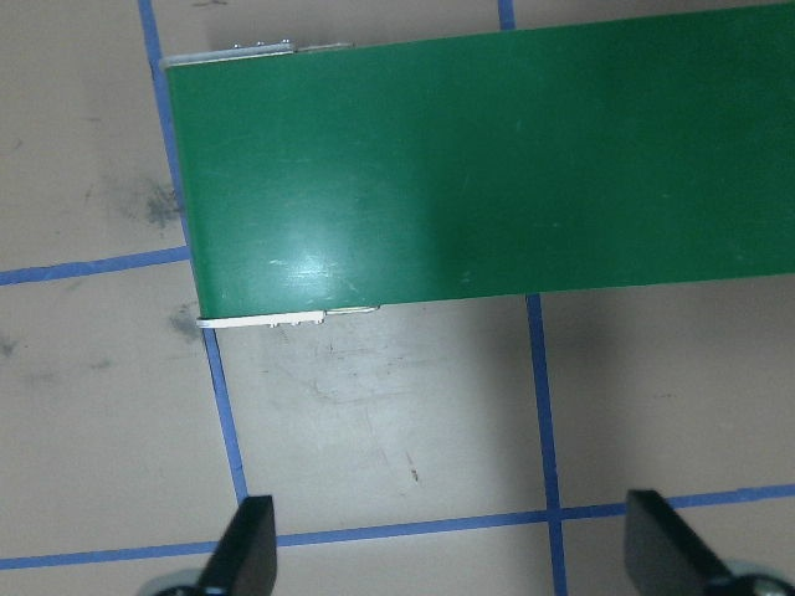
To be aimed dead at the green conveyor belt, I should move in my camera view up.
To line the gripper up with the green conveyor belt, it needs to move 4.4 cm to the right.
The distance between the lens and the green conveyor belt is 33.7 cm.
